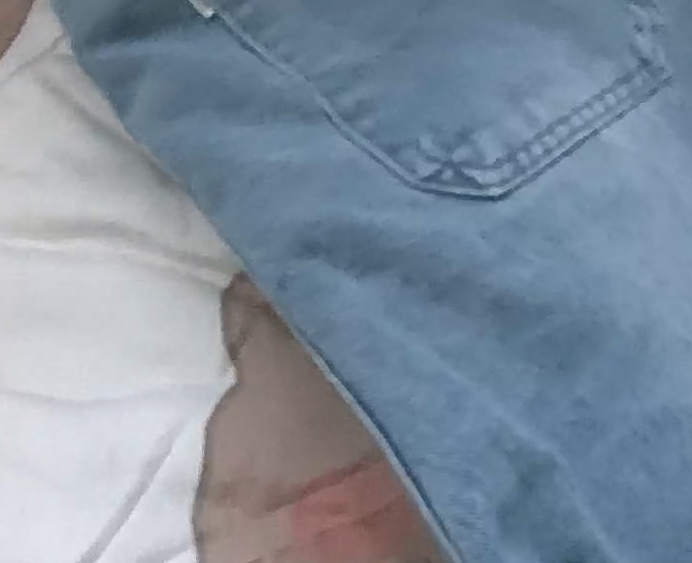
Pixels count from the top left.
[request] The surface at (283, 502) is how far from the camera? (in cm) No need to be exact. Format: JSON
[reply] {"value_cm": 23}
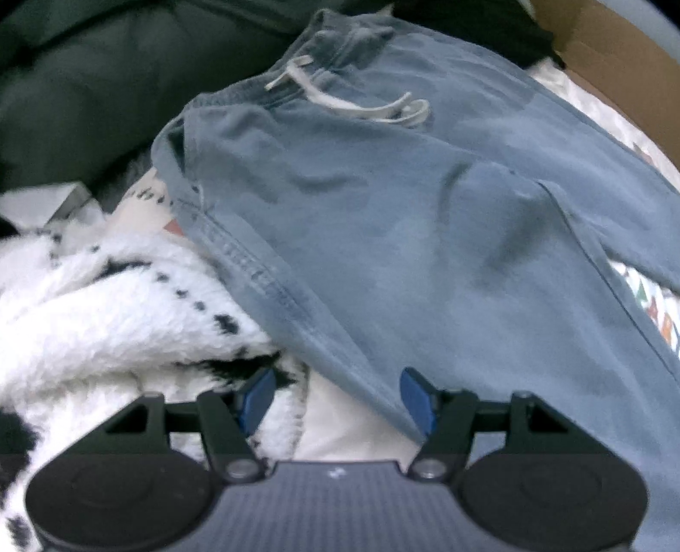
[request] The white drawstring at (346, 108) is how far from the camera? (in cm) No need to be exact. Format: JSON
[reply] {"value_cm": 26}
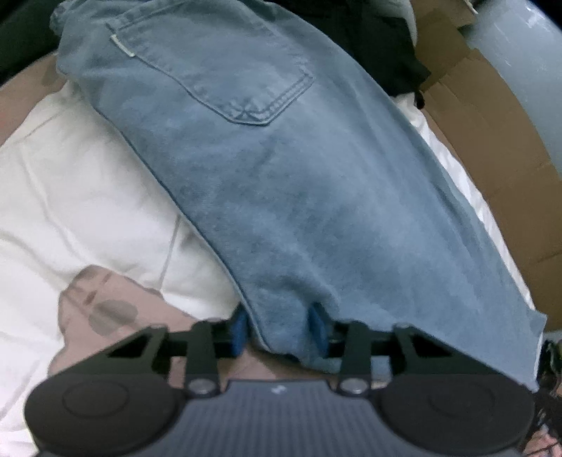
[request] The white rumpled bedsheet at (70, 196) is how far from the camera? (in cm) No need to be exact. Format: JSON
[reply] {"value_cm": 15}
